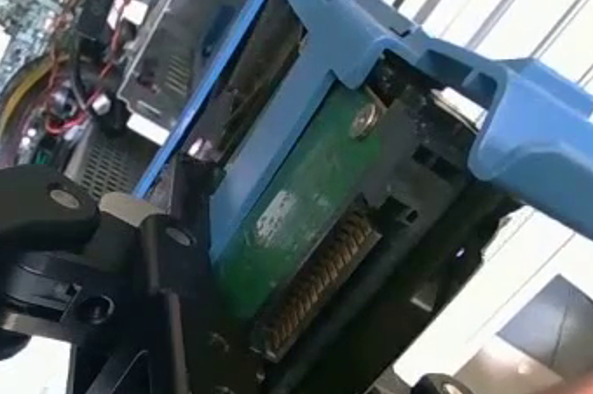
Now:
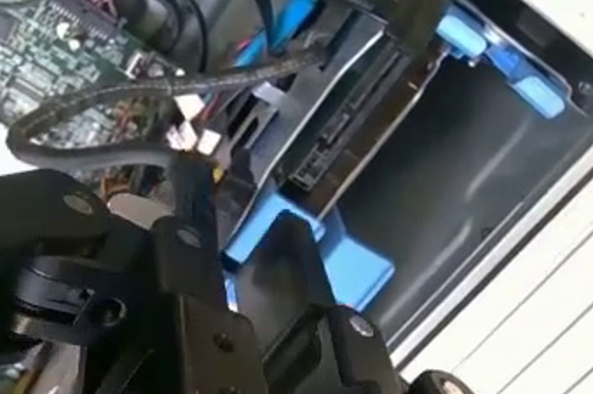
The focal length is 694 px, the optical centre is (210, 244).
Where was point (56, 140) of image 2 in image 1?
[18, 26]
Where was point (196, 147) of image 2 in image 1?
[127, 17]
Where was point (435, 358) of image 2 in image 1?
hidden
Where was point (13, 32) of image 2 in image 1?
out of view
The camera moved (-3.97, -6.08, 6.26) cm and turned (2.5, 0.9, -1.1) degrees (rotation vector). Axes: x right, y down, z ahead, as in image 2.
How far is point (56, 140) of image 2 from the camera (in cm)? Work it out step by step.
Same point in image 1: (18, 26)
Lens distortion: small
Corrected for the turn = (18, 26) rotated by (-2.5, -0.9, 1.1) degrees = (13, 54)
Shift in y = 54 − 140 = -86 px
Pixels from centre = 54 − 244 = -190 px
Depth = (focal length × move down − pixels from centre × move ahead) ÷ shift = (694 × (-6.08) − (-190) × 6.26) ÷ (-86) = (-4219.52 − (-1189.4)) ÷ (-86) = -3030.12 ÷ (-86) = 35.2 cm
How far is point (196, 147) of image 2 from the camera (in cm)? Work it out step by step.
Same point in image 1: (127, 17)
Lens distortion: small
Corrected for the turn = (127, 17) rotated by (-2.5, -0.9, 1.1) degrees = (121, 48)
Shift in y = 48 − 147 = -99 px
Pixels from centre = 48 − 244 = -196 px
Depth = (focal length × move down − pixels from centre × move ahead) ÷ shift = (694 × (-6.08) − (-196) × 6.26) ÷ (-99) = (-4219.52 − (-1226.96)) ÷ (-99) = -2992.56 ÷ (-99) = 30.2 cm
